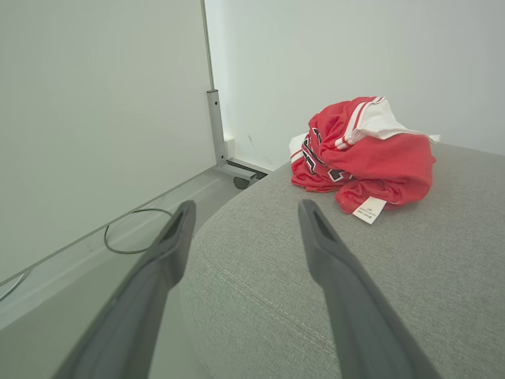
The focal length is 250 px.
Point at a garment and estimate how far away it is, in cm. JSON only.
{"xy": [363, 158], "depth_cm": 29.9}
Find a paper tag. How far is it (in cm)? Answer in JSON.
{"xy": [368, 211], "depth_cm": 29.9}
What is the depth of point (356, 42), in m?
0.665
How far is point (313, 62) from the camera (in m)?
0.758
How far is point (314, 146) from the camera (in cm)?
35.6
